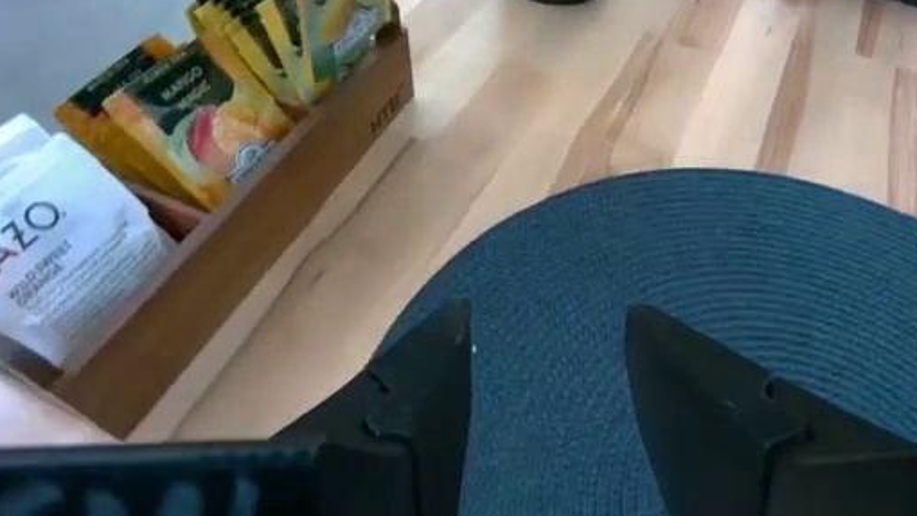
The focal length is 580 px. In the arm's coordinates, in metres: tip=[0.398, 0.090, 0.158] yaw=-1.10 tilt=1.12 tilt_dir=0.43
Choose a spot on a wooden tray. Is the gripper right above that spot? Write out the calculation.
Wooden tray: at (265, 204)
Where the gripper would land: below the picture
Offset right in the picture ≈ -0.114 m
Offset up in the picture ≈ 0.131 m
Picture right, in the arm's axes = (cos(yaw), sin(yaw)) = (cos(-1.10), sin(-1.10)) = (0.454, -0.891)
Picture up, in the arm's axes = (-sin(yaw), cos(yaw)) = (0.891, 0.454)
Move = offset right × picture right + offset up × picture up = -0.114 × (0.454, -0.891) + 0.131 × (0.891, 0.454) = (0.065, 0.161) m
Target = tip + move = (0.398, 0.090) + (0.065, 0.161) = (0.463, 0.251) m
Length of the move = √(0.065² + 0.161²) = 0.174 m
Lined up (within 0.02 m)? 0.174 ≥ 0.02, so no
